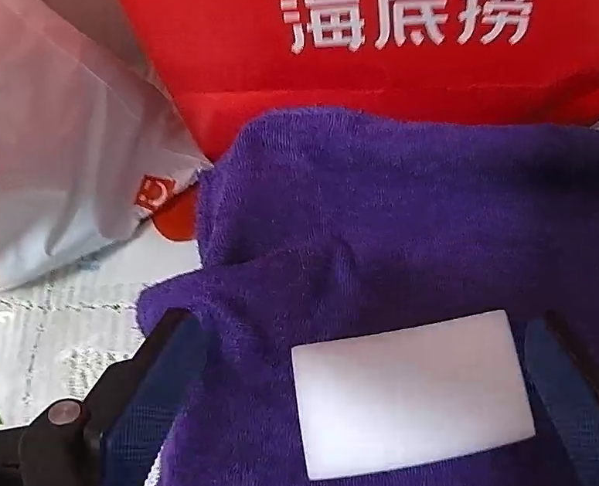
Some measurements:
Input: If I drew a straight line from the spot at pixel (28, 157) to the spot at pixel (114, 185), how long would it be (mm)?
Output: 53 mm
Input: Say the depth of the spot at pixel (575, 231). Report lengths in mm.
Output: 196 mm
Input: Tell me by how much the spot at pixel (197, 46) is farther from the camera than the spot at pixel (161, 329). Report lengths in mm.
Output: 77 mm
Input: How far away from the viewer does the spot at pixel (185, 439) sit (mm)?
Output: 162 mm
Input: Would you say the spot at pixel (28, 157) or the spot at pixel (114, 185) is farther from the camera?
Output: The spot at pixel (114, 185)
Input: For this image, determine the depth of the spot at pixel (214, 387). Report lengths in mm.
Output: 172 mm
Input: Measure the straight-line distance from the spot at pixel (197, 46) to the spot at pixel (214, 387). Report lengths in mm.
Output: 135 mm
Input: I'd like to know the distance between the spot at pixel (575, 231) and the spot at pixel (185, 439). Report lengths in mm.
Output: 191 mm
